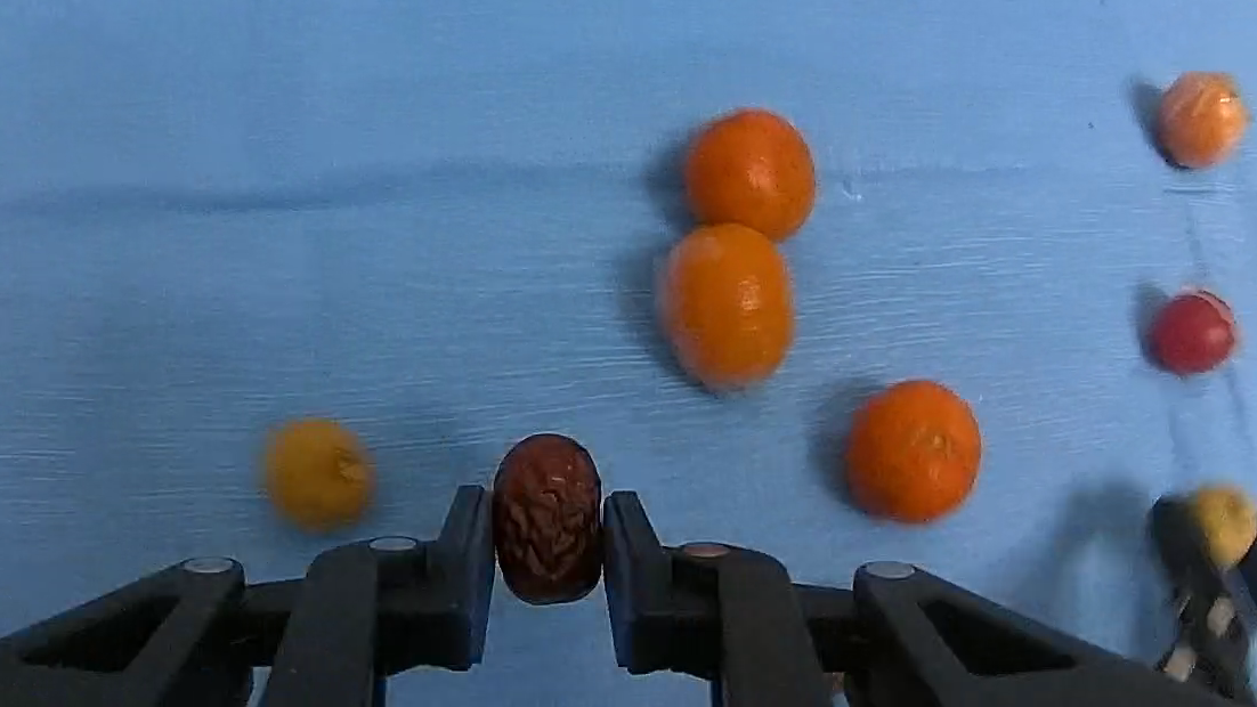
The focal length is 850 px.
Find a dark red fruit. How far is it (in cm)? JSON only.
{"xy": [1194, 331], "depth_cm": 21.9}
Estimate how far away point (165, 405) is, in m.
0.20
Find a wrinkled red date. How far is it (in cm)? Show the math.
Pixel: (549, 486)
Opposite edges: (544, 433), (548, 603)
Size in the image = √((548 − 544)² + (603 − 433)²) = 170 px
True size ≈ 2.9 cm
Distance = focal length × true size / size in the image = 850 × 2.9 / 170 = 14.5 cm
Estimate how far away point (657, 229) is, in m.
0.23
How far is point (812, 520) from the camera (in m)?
0.20
